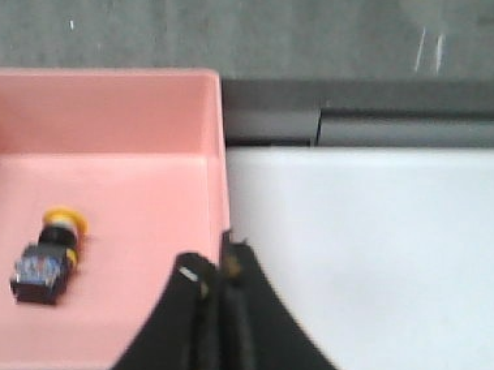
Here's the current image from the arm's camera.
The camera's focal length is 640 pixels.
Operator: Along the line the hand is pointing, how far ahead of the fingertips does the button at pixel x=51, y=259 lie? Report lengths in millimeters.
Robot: Approx. 328 mm
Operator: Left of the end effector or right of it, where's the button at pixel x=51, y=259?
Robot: Left
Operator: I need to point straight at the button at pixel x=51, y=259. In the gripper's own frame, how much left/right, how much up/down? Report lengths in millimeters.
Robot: 123 mm left, 202 mm down
